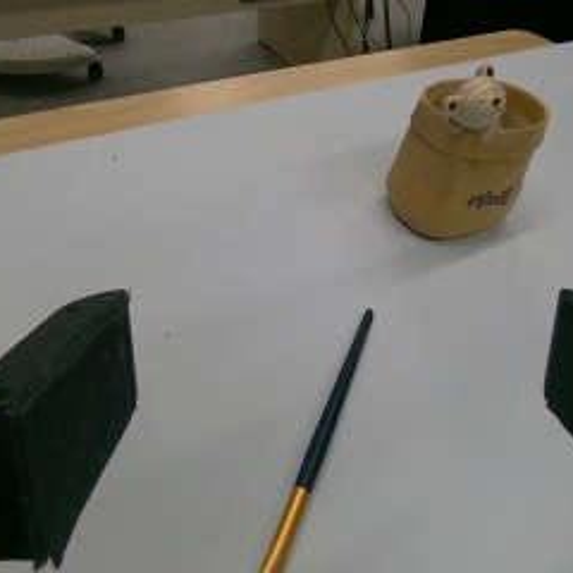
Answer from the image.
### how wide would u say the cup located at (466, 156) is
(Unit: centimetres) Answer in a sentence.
The cup located at (466, 156) measures 7.3 cm across.

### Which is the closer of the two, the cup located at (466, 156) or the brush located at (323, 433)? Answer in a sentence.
Looking at the cup located at (466, 156) and the brush located at (323, 433), the camera sits closer to the brush.

